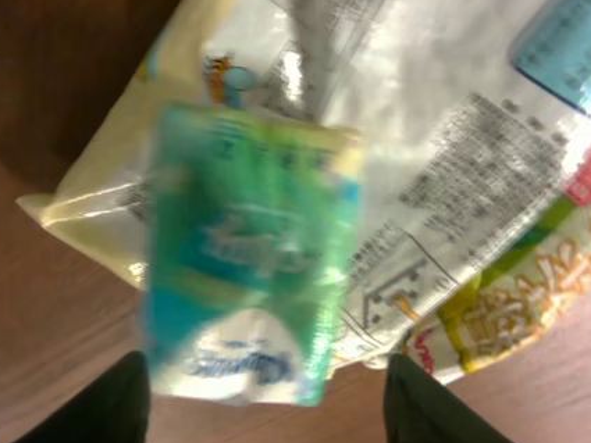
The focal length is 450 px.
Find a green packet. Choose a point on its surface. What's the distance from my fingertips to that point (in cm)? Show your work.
Where the fingertips would meet: pixel (263, 376), depth: about 9.5 cm
Green packet: pixel (255, 184), depth: about 10.1 cm
Ahead = object depth - fingertip depth = 10.1 - 9.5 = 0.6 cm
Right of the fingertips: about -0.2 cm
Down from the fingertips: about -4.1 cm
Total distance = sqrt(ahead^2 + right^2 + down^2) = sqrt(0.6^2 + (-0.2)^2 + (-4.1)^2) = 4.1 cm
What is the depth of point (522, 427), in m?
0.241
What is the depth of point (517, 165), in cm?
11.1
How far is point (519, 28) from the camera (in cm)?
10.6
